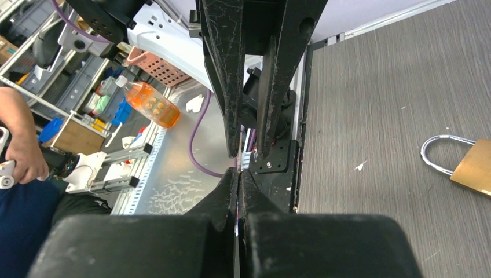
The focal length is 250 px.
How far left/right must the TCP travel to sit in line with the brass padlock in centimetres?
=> right 27.7 centimetres
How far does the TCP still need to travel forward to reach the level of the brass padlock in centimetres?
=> 7.7 centimetres
